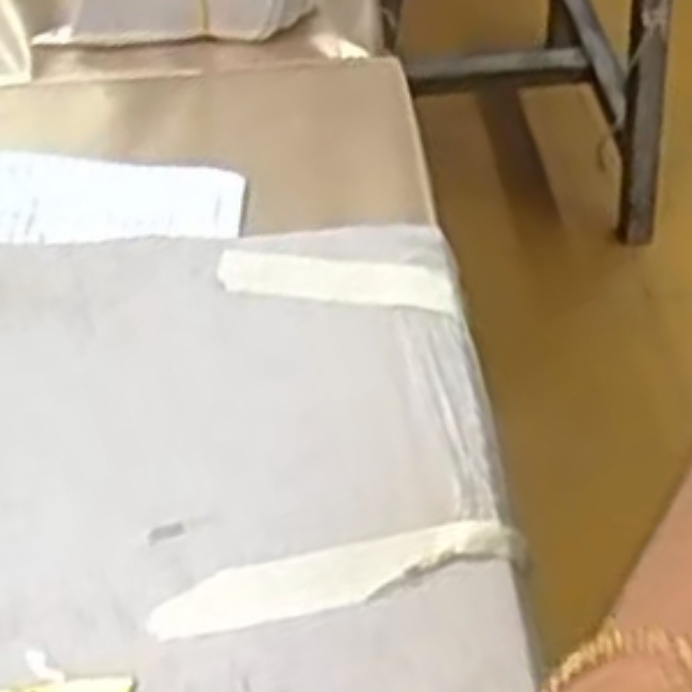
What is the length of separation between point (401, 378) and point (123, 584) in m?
0.122

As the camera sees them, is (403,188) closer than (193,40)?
Yes

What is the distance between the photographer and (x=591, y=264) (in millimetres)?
1562

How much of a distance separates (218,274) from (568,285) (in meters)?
1.026

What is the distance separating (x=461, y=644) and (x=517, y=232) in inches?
43.85

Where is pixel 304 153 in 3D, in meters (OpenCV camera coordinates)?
(-0.016, -0.076, 0.589)

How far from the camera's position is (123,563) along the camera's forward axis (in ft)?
1.534

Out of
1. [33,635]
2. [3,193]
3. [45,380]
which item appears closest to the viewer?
[33,635]

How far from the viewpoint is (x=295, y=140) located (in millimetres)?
595

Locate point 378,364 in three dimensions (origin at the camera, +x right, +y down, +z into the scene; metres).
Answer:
(0.011, 0.006, 0.525)

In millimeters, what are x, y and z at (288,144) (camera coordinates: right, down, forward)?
(-23, -80, 593)

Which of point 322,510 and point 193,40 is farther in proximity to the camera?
point 193,40

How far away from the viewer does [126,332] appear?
0.529 metres

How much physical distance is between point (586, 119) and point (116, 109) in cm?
109.8

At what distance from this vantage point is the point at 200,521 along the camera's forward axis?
479 mm

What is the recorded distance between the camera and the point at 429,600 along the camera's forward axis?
0.467 m

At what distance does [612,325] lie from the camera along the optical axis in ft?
5.033

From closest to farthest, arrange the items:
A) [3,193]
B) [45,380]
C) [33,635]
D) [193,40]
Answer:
1. [33,635]
2. [45,380]
3. [3,193]
4. [193,40]

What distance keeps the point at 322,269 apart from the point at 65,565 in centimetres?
15.2

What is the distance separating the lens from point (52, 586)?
1.504ft

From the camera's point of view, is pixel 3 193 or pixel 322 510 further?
pixel 3 193

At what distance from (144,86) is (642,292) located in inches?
40.00

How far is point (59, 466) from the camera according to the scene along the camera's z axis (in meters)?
0.488
